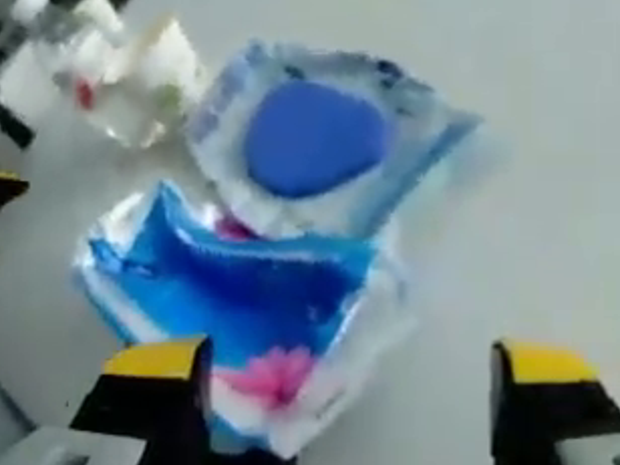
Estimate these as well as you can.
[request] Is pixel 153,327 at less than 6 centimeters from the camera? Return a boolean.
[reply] False
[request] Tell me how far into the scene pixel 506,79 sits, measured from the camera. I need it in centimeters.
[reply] The camera is 21 centimeters from pixel 506,79.
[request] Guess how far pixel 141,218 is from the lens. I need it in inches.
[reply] I'd say 8 inches.
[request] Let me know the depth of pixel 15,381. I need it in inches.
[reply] Pixel 15,381 sits about 13 inches away.
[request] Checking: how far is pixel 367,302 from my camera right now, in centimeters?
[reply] 13 centimeters, roughly.
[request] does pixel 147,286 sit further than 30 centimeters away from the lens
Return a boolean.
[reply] False
